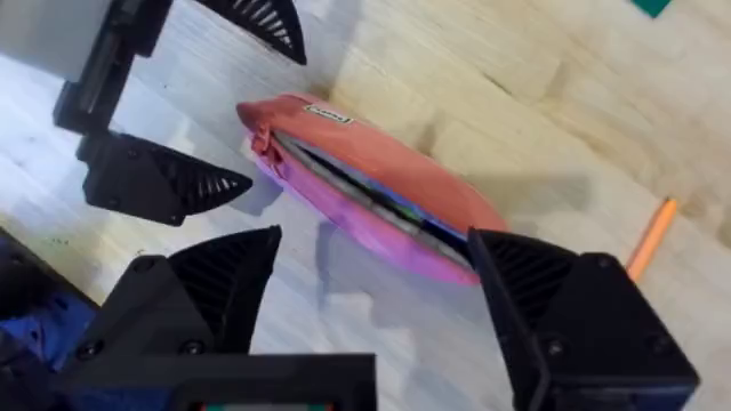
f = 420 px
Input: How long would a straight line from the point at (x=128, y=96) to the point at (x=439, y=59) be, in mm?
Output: They're about 285 mm apart.
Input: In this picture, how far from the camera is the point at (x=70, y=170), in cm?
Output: Its depth is about 39.3 cm.
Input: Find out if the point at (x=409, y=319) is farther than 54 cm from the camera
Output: No.
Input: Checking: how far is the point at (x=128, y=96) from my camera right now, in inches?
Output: Somewhere near 15.2 in.
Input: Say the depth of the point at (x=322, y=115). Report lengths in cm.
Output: It's about 31.3 cm away.
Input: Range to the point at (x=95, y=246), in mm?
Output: Approximately 394 mm.
